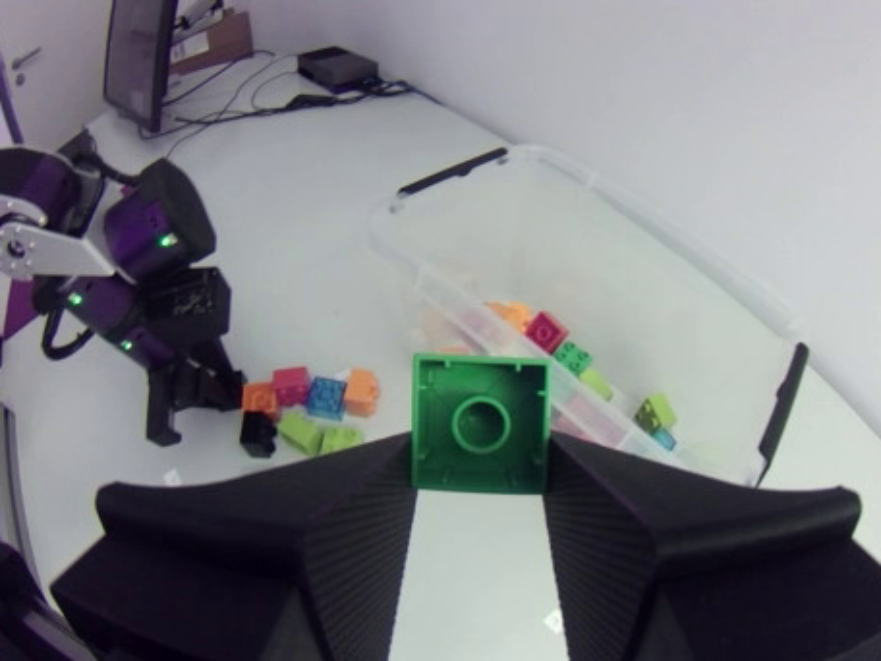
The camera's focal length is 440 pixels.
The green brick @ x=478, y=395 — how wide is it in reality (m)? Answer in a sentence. To fit around the green brick @ x=478, y=395, the fingers should spread 0.03m.
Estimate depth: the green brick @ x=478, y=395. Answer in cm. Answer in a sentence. The green brick @ x=478, y=395 has a depth from the camera of 10cm.
